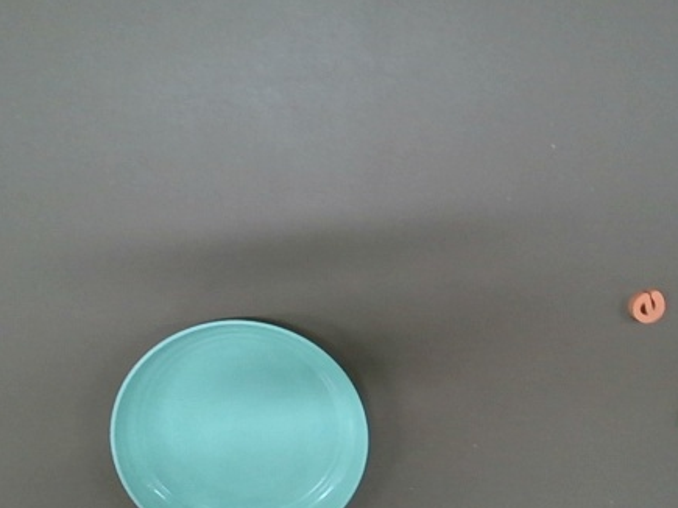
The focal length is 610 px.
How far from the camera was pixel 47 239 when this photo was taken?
0.446 meters

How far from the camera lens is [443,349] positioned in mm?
477

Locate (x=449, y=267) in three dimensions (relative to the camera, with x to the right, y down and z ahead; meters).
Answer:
(0.085, 0.011, 0.466)

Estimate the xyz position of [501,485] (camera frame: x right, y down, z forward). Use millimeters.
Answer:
(137, 196, 500)

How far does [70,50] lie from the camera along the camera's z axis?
425mm

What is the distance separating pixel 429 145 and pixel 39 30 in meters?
0.284

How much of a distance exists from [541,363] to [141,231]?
0.330m

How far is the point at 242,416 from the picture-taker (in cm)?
47.3

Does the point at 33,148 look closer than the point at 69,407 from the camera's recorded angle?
Yes

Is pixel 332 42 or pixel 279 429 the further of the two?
pixel 279 429

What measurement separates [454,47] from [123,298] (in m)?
0.305

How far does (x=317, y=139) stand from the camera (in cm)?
44.5

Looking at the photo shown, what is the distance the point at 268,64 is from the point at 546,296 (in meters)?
0.272

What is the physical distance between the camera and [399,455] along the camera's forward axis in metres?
0.491

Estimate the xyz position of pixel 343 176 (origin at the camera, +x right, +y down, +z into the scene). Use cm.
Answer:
(0.3, -5.6, 45.1)

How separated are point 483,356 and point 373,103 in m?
0.213

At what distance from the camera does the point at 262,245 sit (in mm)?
456

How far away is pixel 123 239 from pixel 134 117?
89 millimetres

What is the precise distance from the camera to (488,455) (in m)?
0.495

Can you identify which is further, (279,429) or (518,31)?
(279,429)

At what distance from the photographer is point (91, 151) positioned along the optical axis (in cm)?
43.7
